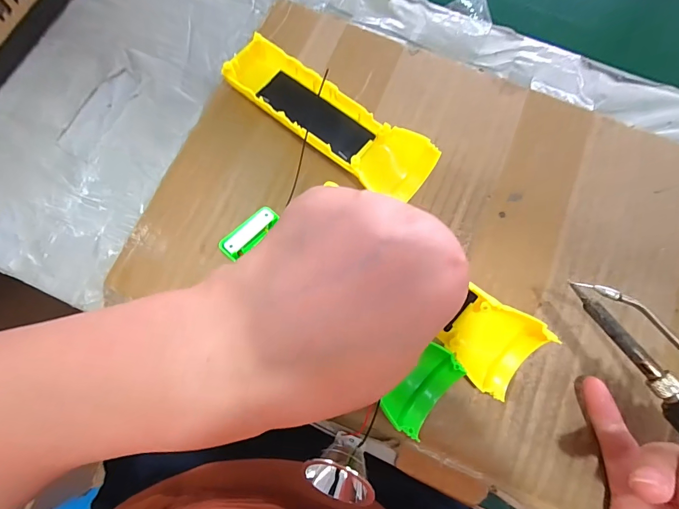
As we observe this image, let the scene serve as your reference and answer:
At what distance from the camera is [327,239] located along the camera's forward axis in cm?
13.8

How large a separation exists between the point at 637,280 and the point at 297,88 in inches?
10.71

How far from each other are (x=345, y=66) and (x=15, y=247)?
271 millimetres

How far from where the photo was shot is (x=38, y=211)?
260mm

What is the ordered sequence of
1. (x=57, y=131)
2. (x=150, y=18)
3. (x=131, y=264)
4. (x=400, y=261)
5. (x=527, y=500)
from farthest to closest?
(x=150, y=18) > (x=57, y=131) > (x=131, y=264) > (x=527, y=500) > (x=400, y=261)

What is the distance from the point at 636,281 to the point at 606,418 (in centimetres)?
9.5

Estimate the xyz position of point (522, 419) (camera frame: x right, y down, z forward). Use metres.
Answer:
(0.113, 0.102, 0.228)

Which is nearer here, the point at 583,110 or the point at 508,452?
the point at 508,452

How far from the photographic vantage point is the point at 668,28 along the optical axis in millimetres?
714

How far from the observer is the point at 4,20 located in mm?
267

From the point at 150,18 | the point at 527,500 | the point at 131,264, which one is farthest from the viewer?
the point at 150,18

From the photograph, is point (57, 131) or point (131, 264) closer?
point (131, 264)

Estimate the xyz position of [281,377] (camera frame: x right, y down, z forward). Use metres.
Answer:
(-0.019, 0.040, 0.121)

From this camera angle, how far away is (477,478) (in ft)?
0.73

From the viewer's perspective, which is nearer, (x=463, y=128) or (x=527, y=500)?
(x=527, y=500)

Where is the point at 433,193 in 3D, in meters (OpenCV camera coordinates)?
(0.066, -0.043, 0.263)

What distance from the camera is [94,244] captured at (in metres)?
0.26

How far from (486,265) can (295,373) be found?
0.565 feet

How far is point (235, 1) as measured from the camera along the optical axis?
31.1 centimetres

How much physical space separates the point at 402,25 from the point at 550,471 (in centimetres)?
33.6

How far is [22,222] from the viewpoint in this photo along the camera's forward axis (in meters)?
0.26

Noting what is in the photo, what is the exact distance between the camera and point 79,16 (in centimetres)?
30.4

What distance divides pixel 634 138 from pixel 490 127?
10.7 cm
